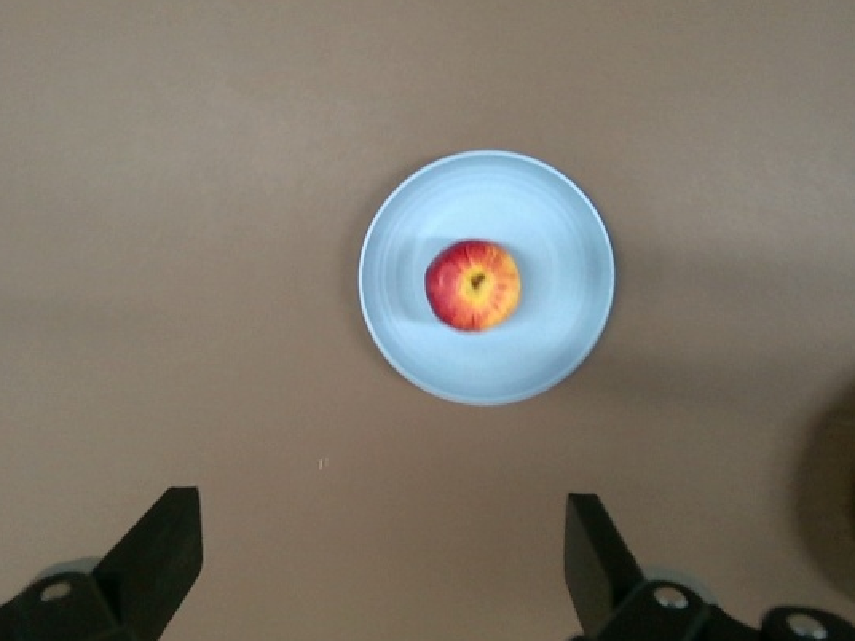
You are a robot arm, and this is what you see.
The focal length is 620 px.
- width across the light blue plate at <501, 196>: 19.8 cm
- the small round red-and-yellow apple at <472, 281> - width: 6.8 cm
